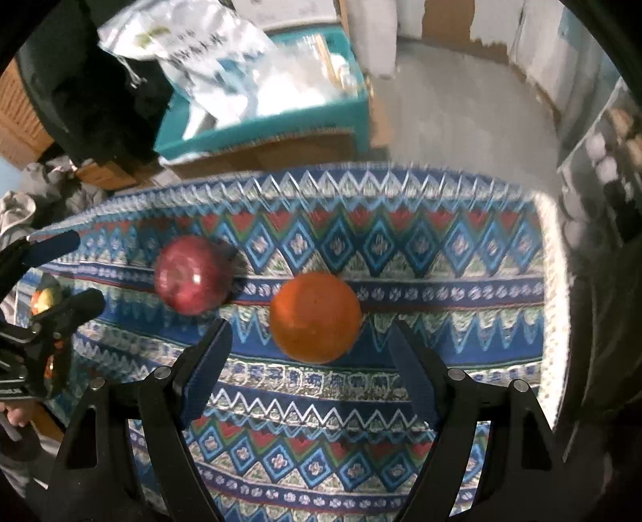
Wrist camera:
**Question:** what depth is the spot at pixel <293, 135> at
Use mm. Spell it out.
**Answer:** Three hundred thirty millimetres

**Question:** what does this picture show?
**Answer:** a round orange fruit and a reddish onion-like item sit on a blue patterned cloth, with black gripper jaws reaching in from the bottom.

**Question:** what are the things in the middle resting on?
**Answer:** a blue patterned cloth

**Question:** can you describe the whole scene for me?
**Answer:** a cloth with rows of blue diamonds and zigzags covers a surface, and an orange fruit and a shiny dark red round item sit on it. black gripper parts come in from the bottom and the left side. behind the cloth there's a teal bin full of plastic packaging and a patch of grey floor.

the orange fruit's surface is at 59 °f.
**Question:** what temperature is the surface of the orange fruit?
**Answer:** 59 °f

